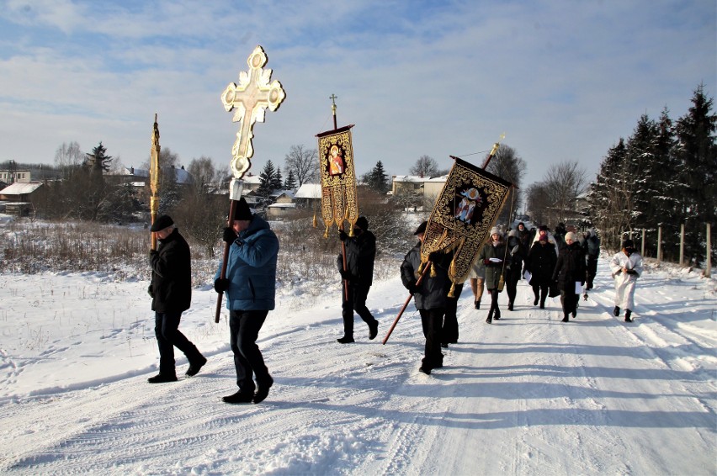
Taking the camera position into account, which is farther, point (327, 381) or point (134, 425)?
point (327, 381)

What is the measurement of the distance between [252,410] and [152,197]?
2964 millimetres

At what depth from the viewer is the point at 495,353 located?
728 centimetres

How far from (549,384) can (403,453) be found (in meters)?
2.73

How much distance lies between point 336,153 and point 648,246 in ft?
108

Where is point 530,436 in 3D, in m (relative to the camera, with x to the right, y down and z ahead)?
(1.59, 1.83, 4.38)

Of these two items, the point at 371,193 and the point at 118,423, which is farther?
the point at 371,193

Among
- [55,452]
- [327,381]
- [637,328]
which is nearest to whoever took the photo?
[55,452]

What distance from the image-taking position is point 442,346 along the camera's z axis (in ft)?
24.6

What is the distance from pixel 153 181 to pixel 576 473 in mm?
5553

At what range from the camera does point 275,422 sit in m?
4.38

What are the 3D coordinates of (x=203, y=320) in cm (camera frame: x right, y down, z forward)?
(-343, 183, 1045)

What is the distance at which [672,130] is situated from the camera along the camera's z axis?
32.4m

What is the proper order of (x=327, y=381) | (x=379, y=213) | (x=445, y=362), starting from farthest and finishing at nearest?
1. (x=379, y=213)
2. (x=445, y=362)
3. (x=327, y=381)

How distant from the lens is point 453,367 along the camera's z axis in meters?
6.48

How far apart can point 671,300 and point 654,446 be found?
1047 centimetres

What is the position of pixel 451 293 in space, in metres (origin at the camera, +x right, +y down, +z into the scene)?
(1.21, 0.73, 6.18)

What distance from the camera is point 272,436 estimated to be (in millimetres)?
4086

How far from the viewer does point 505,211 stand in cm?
4209

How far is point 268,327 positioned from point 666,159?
34061 mm

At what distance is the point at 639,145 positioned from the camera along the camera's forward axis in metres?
36.2

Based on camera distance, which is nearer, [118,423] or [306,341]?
[118,423]

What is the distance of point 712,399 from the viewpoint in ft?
18.3
